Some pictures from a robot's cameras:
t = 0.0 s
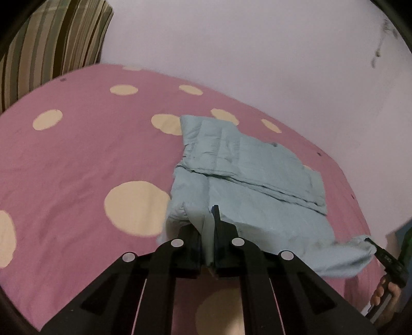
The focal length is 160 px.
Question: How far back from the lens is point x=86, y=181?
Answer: Roughly 198 millimeters

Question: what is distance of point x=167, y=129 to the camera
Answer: Roughly 367 millimeters

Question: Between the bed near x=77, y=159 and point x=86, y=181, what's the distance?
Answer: Roughly 58 millimeters

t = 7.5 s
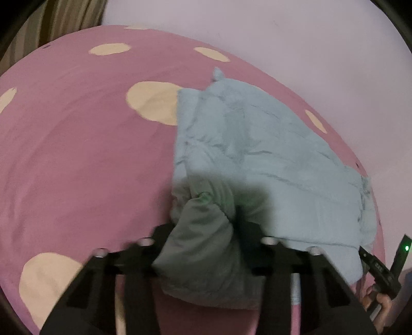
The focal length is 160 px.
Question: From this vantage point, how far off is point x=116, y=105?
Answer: Roughly 151 millimeters

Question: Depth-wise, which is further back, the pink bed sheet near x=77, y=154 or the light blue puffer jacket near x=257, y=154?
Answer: The light blue puffer jacket

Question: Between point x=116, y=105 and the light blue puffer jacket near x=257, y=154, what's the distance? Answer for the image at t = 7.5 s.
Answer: Roughly 174 millimeters

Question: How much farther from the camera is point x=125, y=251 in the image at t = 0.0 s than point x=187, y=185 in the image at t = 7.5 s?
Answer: 42 millimeters

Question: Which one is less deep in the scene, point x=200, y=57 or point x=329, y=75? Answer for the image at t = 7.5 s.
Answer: Point x=200, y=57

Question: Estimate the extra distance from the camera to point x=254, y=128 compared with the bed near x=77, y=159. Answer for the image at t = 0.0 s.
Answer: Roughly 345 millimeters

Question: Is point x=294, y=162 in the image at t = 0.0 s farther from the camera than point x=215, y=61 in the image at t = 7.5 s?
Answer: Yes

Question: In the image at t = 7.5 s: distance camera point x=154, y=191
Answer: Roughly 123 millimeters

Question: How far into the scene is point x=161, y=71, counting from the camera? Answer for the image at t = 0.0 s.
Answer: Roughly 679 millimeters

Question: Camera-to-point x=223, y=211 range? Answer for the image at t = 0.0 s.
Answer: Roughly 237 millimeters

